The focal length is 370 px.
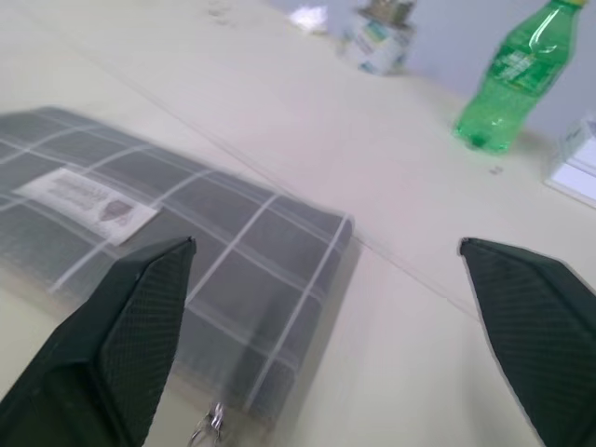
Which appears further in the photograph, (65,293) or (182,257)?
(65,293)

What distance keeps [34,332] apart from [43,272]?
0.022 metres

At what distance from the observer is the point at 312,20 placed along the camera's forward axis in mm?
589

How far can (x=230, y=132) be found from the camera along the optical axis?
291 millimetres

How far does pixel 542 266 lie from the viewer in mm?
73

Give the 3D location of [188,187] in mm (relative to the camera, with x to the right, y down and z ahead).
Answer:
(-57, -20, 197)

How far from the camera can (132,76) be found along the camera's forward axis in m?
0.318

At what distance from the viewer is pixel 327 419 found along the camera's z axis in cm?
13.4

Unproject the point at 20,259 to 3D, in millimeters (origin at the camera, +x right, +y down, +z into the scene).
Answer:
(-107, 14, 142)

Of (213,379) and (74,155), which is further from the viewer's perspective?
(74,155)

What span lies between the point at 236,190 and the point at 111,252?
0.077m

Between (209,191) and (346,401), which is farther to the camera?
(209,191)

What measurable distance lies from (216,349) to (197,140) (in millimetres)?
176

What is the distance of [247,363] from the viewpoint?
134 millimetres

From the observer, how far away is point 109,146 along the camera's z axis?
0.215 meters

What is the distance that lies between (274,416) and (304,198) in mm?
143

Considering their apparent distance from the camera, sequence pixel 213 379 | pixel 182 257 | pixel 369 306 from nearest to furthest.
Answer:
pixel 182 257 < pixel 213 379 < pixel 369 306

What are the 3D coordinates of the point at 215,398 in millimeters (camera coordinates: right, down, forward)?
(-27, 59, 124)

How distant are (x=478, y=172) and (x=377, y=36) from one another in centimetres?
25.7

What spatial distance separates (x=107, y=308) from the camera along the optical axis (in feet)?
0.205

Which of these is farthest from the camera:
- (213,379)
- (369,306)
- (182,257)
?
(369,306)

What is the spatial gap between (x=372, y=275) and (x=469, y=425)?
3.22 inches

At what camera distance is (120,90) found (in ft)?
0.963
